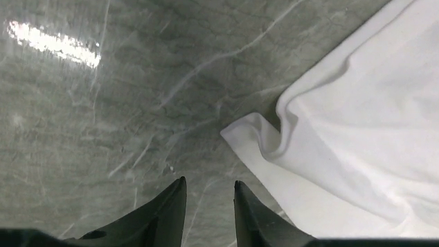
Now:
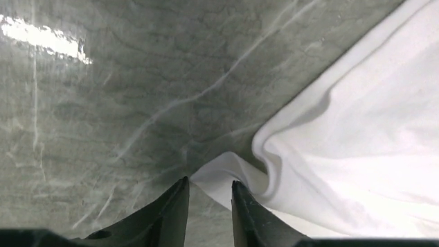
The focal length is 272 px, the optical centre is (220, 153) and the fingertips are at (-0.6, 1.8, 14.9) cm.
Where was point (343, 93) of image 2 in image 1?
[359, 61]
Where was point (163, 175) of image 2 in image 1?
[197, 128]
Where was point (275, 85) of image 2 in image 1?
[303, 49]
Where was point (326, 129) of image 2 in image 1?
[343, 93]
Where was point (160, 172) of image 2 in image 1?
[195, 125]
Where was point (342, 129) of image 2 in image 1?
[357, 94]
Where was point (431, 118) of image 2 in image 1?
[435, 88]
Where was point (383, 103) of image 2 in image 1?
[393, 73]
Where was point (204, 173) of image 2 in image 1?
[232, 129]
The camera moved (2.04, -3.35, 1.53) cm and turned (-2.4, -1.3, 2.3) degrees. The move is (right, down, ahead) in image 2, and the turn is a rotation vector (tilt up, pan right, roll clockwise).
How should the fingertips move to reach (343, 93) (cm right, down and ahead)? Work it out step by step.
Match in image 1: (359, 61)
Lens distortion: small
With the camera's turn undone = (359, 61) rotated by (2.4, 1.3, -2.3) degrees = (365, 41)
Parallax in y = 41 - 93 = -52 px
Pixels from centre = 41 - 153 = -112 px
Depth = (focal length · move down - pixels from centre · move ahead) / parallax = (272 · (-3.35) - (-112) · 1.53) / (-52) = (-911.2 - (-171.36)) / (-52) = -739.84 / (-52) = 14.2 cm
Right of the camera = (x - centre x) · depth / focal length = (343 - 220) · 14.2 / 272 = 6.4 cm
Down from the camera = (y - centre y) · depth / focal length = (93 - 153) · 14.2 / 272 = -3.1 cm
From the fingertips = (right, down, depth) - fingertips = (6.4, -3.1, 14.2) - (-0.6, 1.8, 14.9) = (7.0, -4.9, -0.7) cm
Would closing now pinch that exact spot? no
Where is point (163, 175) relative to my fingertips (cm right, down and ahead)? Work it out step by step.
Match in image 1: (197, 128)
Lens distortion: small
With the camera's turn undone = (197, 128) rotated by (2.4, 1.3, -2.3) degrees = (202, 117)
Parallax in y = 117 - 175 = -58 px
Pixels from centre = 117 - 153 = -36 px
Depth = (focal length · move down - pixels from centre · move ahead) / parallax = (272 · (-3.35) - (-36) · 1.53) / (-58) = (-911.2 - (-55.08)) / (-58) = -856.12 / (-58) = 14.8 cm
Right of the camera = (x - centre x) · depth / focal length = (163 - 220) · 14.8 / 272 = -3.1 cm
Down from the camera = (y - centre y) · depth / focal length = (175 - 153) · 14.8 / 272 = 1.2 cm
From the fingertips = (right, down, depth) - fingertips = (-3.1, 1.2, 14.8) - (-0.6, 1.8, 14.9) = (-2.5, -0.6, -0.1) cm
Would closing now pinch that exact spot? maybe
